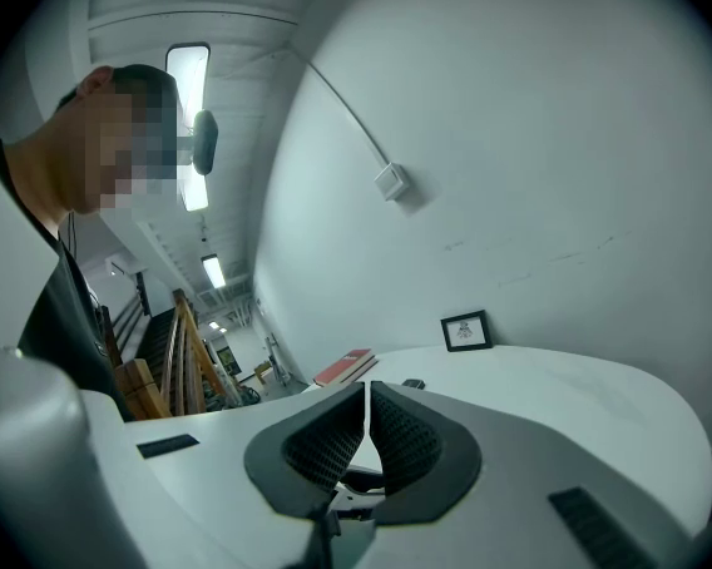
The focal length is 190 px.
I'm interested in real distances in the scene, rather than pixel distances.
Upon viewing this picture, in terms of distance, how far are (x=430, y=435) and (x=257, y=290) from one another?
369.6 centimetres

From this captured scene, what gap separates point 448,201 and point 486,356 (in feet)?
1.48

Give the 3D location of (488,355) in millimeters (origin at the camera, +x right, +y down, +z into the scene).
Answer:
(371, 199, 445)

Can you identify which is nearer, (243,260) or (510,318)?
(510,318)

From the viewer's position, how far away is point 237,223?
2.23 metres

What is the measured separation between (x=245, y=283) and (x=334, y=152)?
383.0 centimetres

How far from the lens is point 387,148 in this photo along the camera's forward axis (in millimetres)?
545

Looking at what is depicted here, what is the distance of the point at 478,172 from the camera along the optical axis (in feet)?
1.26

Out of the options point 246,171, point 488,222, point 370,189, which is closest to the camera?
point 488,222

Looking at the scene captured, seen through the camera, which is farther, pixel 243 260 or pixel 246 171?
pixel 243 260

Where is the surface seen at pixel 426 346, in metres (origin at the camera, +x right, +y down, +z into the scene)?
(0.285, 0.251, 0.711)

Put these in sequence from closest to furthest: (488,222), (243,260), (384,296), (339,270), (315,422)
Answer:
(315,422), (488,222), (384,296), (339,270), (243,260)

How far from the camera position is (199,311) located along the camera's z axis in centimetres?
353.4

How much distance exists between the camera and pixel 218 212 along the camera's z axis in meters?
1.84

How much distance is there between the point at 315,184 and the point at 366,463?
1099 millimetres

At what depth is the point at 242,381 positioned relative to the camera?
3881 millimetres

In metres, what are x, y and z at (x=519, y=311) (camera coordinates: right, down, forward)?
(0.440, 0.071, 0.408)

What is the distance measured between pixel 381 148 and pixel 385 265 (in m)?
0.43

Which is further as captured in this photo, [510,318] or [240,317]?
[240,317]

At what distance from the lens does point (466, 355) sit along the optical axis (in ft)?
1.65

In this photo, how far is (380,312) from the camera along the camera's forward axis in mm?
867

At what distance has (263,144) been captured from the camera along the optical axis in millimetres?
1231

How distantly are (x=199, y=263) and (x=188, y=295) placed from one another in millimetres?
782
